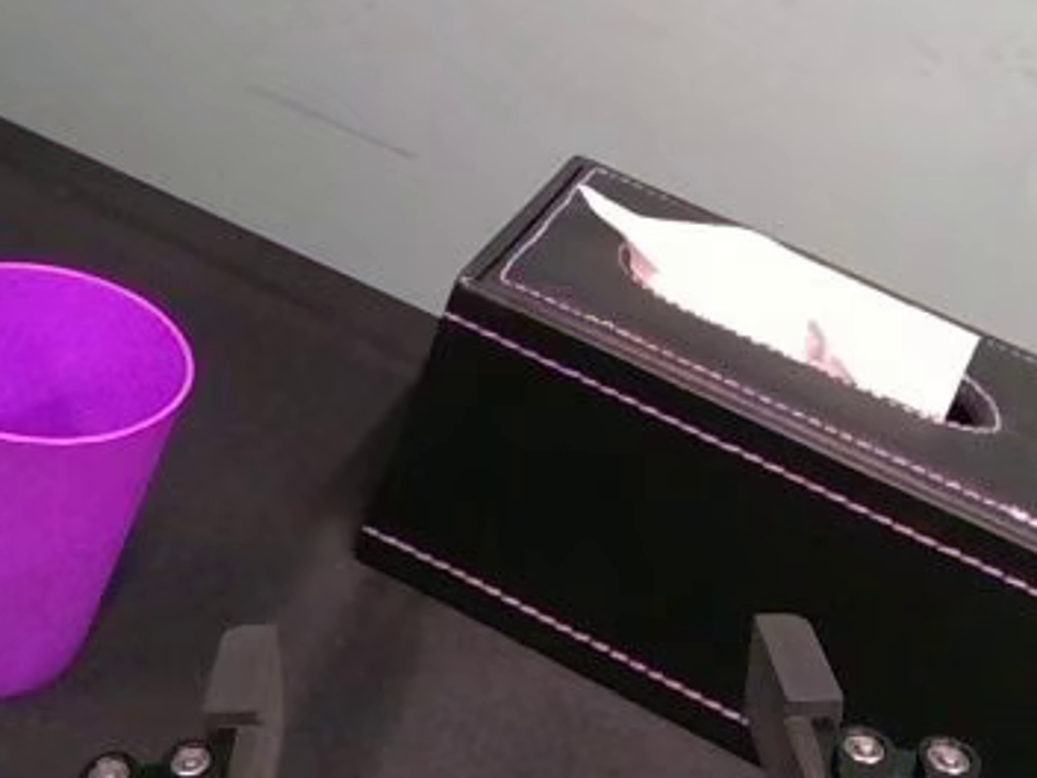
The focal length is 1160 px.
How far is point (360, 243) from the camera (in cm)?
75.8
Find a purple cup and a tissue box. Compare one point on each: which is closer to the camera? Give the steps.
Purple cup: pixel (25, 475), depth ≈ 21.4 cm
Tissue box: pixel (814, 534), depth ≈ 27.9 cm
Depths: 21.4 < 27.9
Closer: purple cup
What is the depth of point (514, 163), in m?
0.703
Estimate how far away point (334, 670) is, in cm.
29.4
